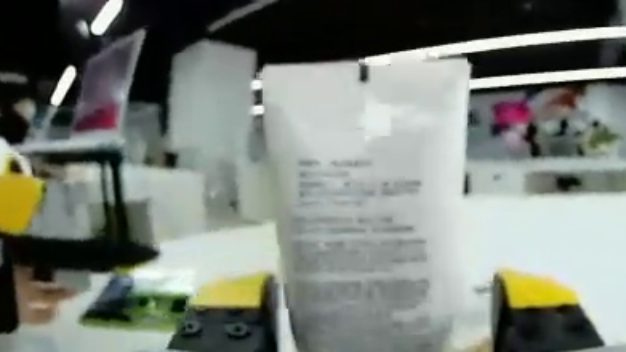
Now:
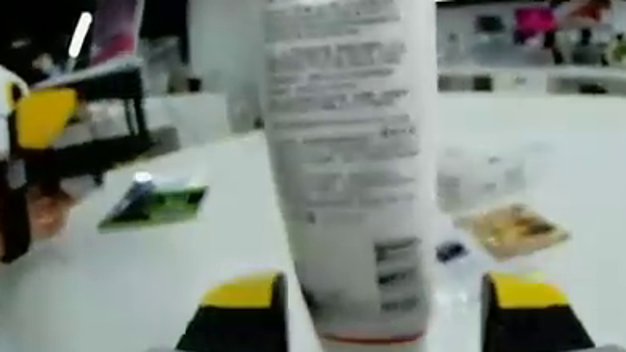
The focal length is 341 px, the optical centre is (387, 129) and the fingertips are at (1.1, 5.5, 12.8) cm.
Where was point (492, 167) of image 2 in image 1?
[478, 296]
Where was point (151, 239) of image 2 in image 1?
[133, 342]
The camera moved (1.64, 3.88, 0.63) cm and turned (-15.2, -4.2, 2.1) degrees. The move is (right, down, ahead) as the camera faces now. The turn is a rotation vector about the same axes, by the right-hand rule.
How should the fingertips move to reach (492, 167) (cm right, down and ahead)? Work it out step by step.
In image 1: (478, 296)
Lens distortion: too large to triangulate
Estimated depth ≈ 29.5 cm
Right of the camera ≈ 9.5 cm
Down from the camera ≈ 3.4 cm
Offset = (right, down, depth) - fingertips = (9.5, 3.4, 29.5) - (1.1, 5.5, 12.8) = (8.4, -2.1, 16.7) cm
Between the fingers? no
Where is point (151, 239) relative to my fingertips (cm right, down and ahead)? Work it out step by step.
In image 1: (133, 342)
Lens distortion: too large to triangulate
Estimated depth ≈ 23.9 cm
Right of the camera ≈ -21.0 cm
Down from the camera ≈ 9.8 cm
Offset = (right, down, depth) - fingertips = (-21.0, 9.8, 23.9) - (1.1, 5.5, 12.8) = (-22.1, 4.3, 11.1) cm
Between the fingers? no
